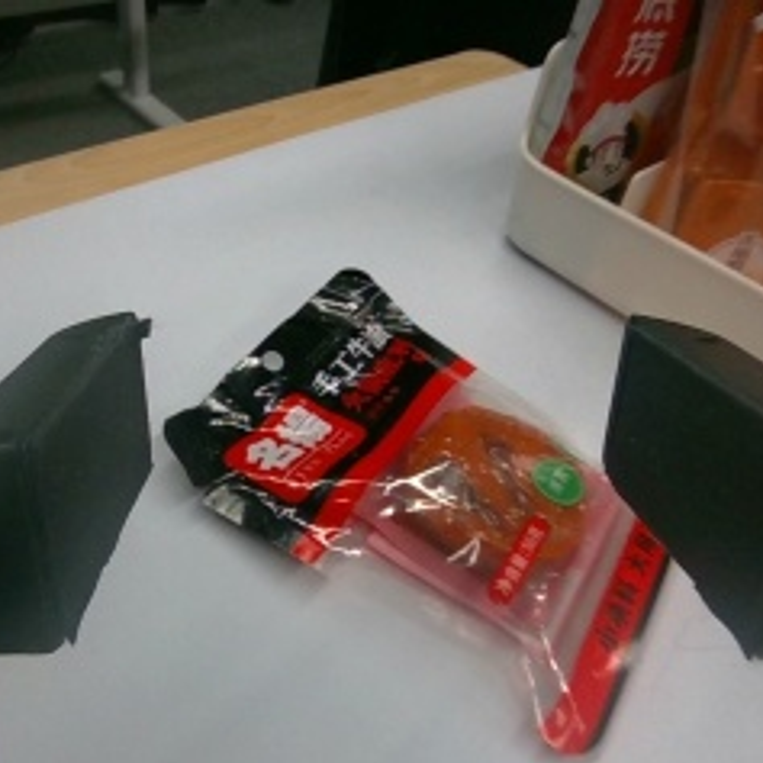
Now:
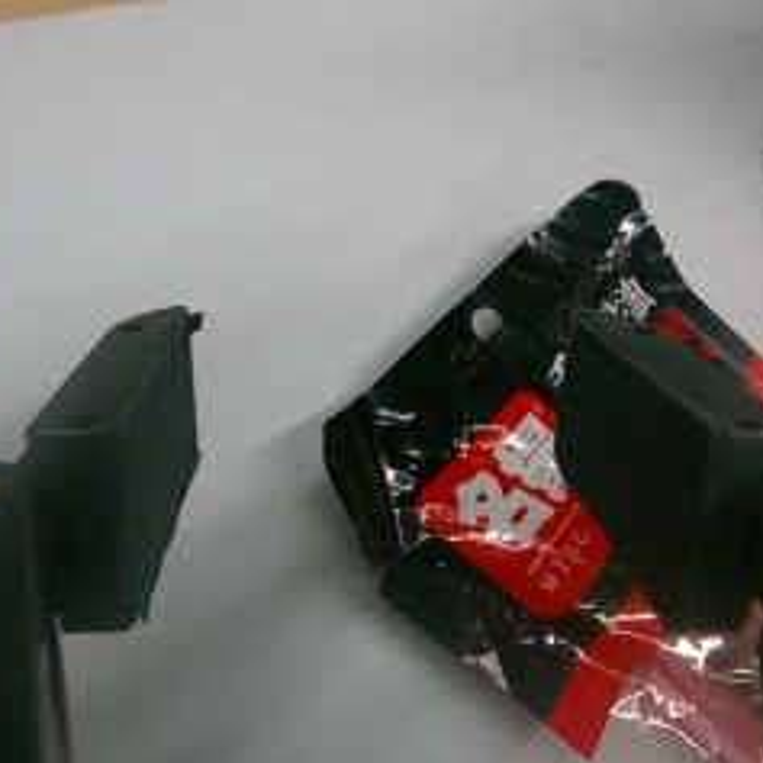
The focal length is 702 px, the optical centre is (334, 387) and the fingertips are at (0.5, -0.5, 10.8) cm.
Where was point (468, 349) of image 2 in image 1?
[259, 374]
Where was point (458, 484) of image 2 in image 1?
[250, 444]
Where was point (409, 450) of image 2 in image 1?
[221, 431]
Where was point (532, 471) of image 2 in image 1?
[297, 435]
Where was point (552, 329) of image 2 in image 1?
[315, 359]
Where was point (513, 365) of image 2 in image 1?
[288, 381]
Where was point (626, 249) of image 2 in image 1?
[367, 307]
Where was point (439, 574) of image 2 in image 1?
[237, 491]
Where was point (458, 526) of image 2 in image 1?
[246, 464]
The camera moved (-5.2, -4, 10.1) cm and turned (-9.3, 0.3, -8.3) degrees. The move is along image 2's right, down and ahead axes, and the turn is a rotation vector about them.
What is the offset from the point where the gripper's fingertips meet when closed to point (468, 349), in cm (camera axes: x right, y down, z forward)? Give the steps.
Match in image 1: (259, 374)
Lens distortion: small
Without the rotation = (259, 374) rotated by (9.3, -0.3, 8.3) degrees = (265, 248)
Disparity in x = 265 - 468 = -203 px
Pixels from centre = 265 - 334 = -69 px
Depth = (focal length * move right - pixels from centre * move ahead) / disparity = (702 * (-5.2) - (-69) * 10.1) / (-203) = (-3650.4 - (-696.9)) / (-203) = -2953.5 / (-203) = 14.5 cm
Right of the camera = (x - centre x) * depth / focal length = (468 - 334) * 14.5 / 702 = 2.8 cm
Down from the camera = (y - centre y) * depth / focal length = (349 - 387) * 14.5 / 702 = -0.8 cm
From the fingertips = (right, down, depth) - fingertips = (2.8, -0.8, 14.5) - (0.5, -0.5, 10.8) = (2.3, -0.3, 3.7) cm
Would closing now pinch that exact spot? no
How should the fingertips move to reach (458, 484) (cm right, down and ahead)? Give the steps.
Match in image 1: (250, 444)
Lens distortion: small
Without the rotation = (250, 444) rotated by (9.3, -0.3, 8.3) degrees = (247, 317)
Disparity in x = 247 - 458 = -211 px
Pixels from centre = 247 - 334 = -87 px
Depth = (focal length * move right - pixels from centre * move ahead) / disparity = (702 * (-5.2) - (-87) * 10.1) / (-211) = (-3650.4 - (-878.7)) / (-211) = -2771.7 / (-211) = 13.1 cm
Right of the camera = (x - centre x) * depth / focal length = (458 - 334) * 13.1 / 702 = 2.3 cm
Down from the camera = (y - centre y) * depth / focal length = (484 - 387) * 13.1 / 702 = 1.8 cm
From the fingertips = (right, down, depth) - fingertips = (2.3, 1.8, 13.1) - (0.5, -0.5, 10.8) = (1.8, 2.3, 2.3) cm
Would closing now pinch that exact spot? no
